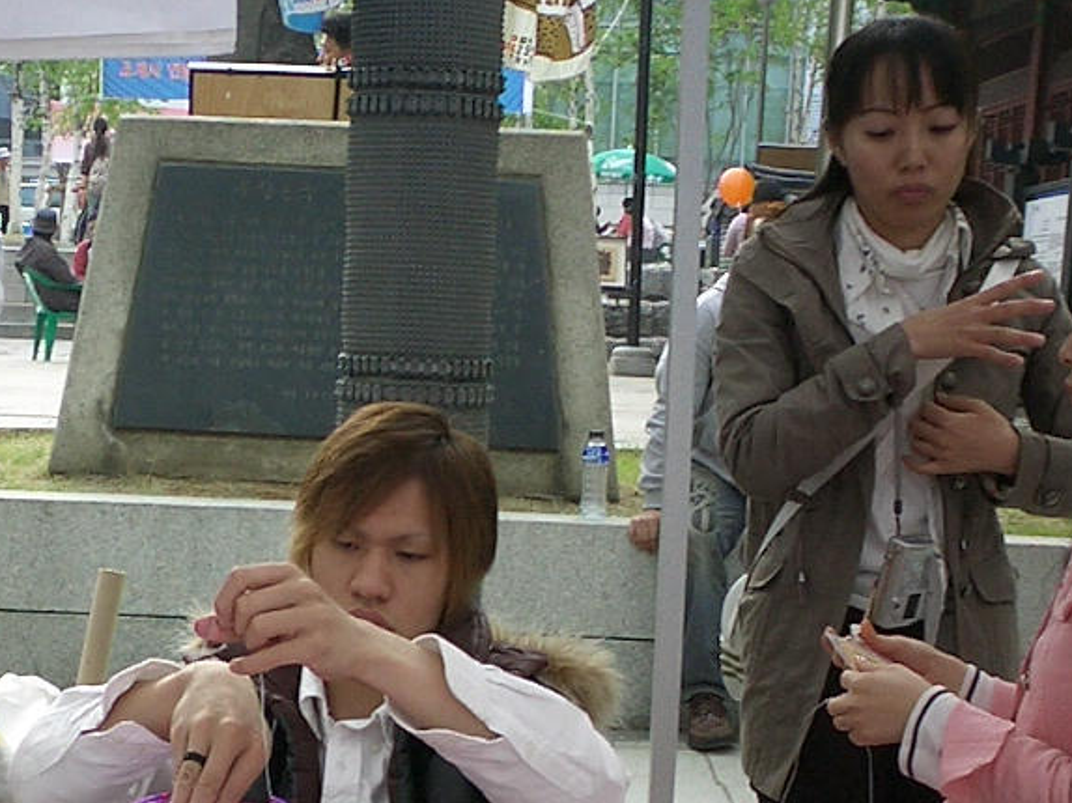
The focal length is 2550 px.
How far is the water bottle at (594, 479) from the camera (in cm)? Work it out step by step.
Edge pixels: (598, 431), (595, 518)
True size: about 20.9 cm
Apparent size = sqrt((598 - 595)^2 + (518 - 431)^2) = 87 px
Distance from the camera = focal length * true size / apparent size = 2550 * 20.9 / 87 = 612.6 cm
